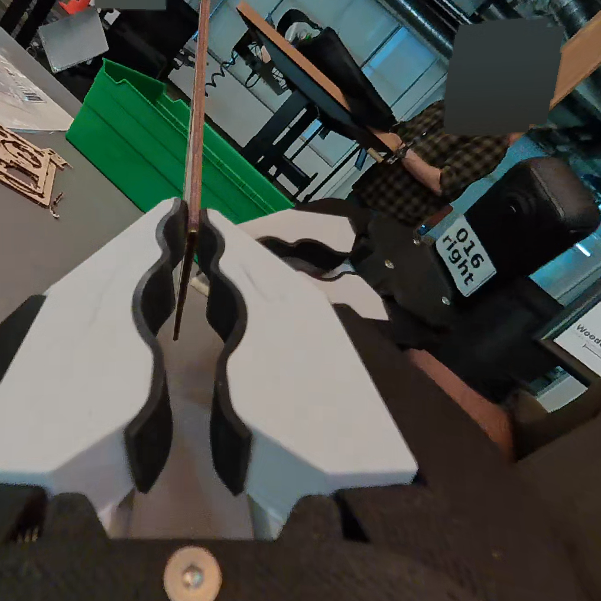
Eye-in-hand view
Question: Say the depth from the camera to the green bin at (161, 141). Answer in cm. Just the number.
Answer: 48.6

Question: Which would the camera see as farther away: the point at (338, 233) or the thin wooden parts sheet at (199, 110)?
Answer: point at (338, 233)

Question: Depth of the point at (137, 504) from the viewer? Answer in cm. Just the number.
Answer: 24.3

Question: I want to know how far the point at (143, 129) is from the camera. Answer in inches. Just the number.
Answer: 19.0

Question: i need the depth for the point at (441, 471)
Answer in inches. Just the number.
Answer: 2.9

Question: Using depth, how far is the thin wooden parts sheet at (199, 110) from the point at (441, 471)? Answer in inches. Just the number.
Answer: 4.7

